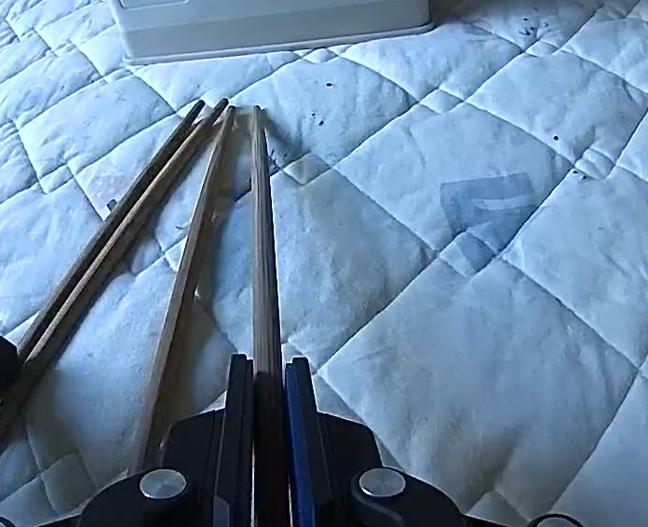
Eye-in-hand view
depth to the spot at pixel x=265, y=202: 21.0 centimeters
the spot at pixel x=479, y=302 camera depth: 18.5 centimeters
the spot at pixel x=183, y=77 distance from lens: 30.3 centimeters
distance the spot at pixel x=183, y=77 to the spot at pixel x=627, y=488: 28.7 centimeters
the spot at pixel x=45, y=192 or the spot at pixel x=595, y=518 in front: The spot at pixel x=595, y=518
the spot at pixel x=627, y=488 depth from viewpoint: 13.6 centimeters
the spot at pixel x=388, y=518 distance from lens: 7.6 centimeters
